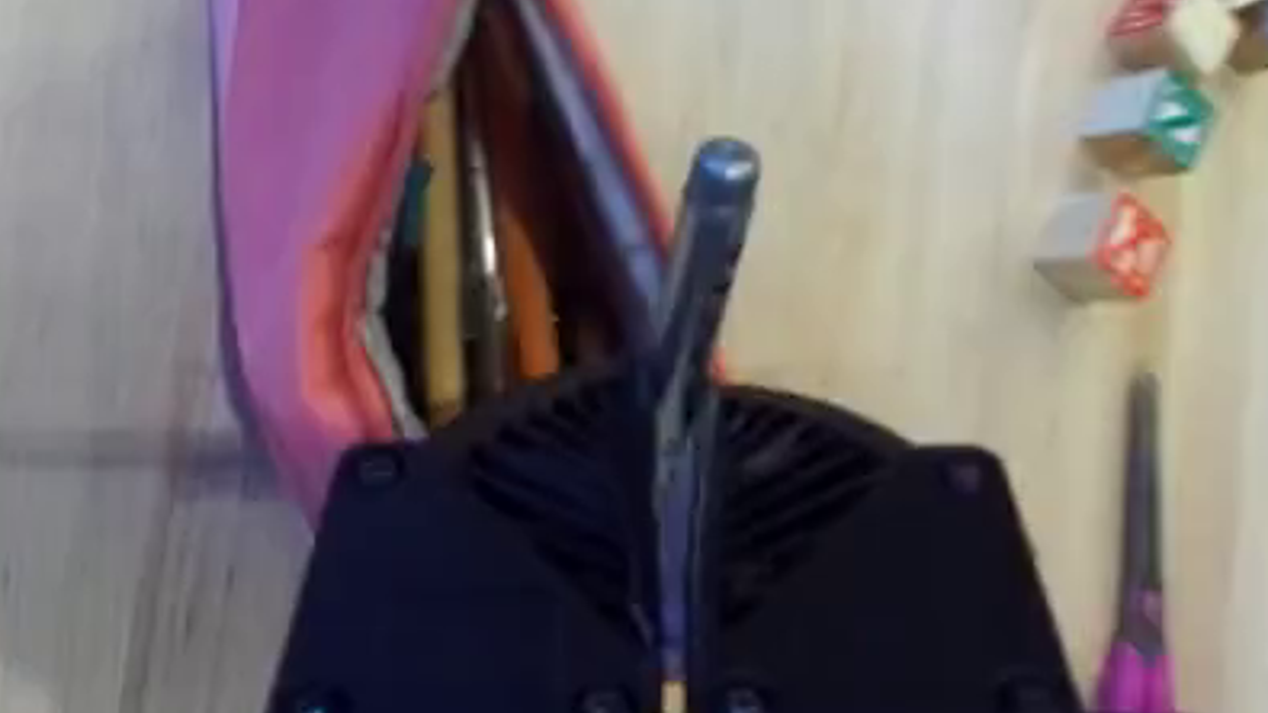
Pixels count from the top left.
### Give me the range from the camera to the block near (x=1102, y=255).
41.2 cm

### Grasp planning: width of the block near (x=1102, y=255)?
4.5 cm

